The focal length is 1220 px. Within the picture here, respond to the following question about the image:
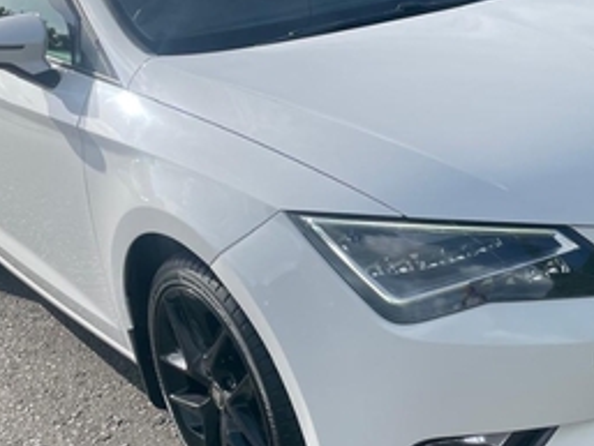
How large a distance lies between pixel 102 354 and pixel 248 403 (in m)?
1.53

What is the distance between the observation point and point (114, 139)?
3158mm

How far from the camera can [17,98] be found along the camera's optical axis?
12.2 feet

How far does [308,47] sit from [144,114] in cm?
47

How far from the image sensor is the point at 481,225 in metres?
2.47

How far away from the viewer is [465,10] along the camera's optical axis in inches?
135

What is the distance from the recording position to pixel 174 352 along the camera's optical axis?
10.8 feet

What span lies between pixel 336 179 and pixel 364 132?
0.15m

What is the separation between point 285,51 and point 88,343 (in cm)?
178

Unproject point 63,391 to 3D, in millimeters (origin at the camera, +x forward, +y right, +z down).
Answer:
(4185, -769, 562)

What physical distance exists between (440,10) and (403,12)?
0.11 metres

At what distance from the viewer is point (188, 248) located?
9.59 feet

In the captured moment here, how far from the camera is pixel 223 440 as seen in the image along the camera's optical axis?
10.4 feet

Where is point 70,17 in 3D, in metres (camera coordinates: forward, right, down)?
(3.50, -0.62, -0.57)

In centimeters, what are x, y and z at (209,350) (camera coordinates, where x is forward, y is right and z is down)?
(305, -21, 31)

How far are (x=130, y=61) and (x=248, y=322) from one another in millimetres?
838

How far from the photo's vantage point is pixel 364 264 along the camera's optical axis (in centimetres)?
252

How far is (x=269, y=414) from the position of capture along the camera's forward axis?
2.81 meters
